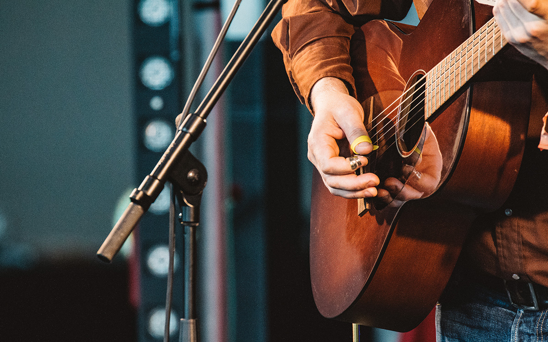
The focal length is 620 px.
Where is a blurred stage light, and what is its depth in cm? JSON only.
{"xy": [156, 73], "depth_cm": 251.8}
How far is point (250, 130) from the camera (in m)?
2.909
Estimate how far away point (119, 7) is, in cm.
351.4
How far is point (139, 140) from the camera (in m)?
2.535
